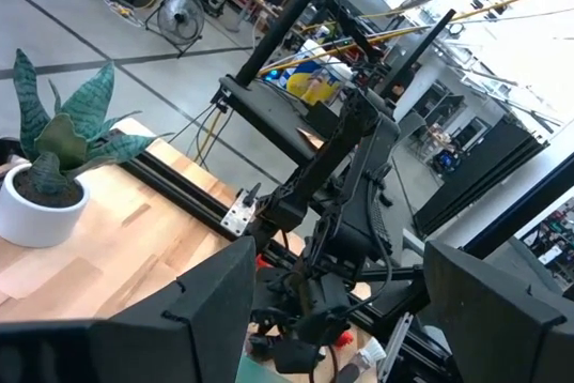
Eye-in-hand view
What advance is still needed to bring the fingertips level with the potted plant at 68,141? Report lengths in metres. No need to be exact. 0.29 m.
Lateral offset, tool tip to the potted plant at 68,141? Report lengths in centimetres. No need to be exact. Left: 29 cm.
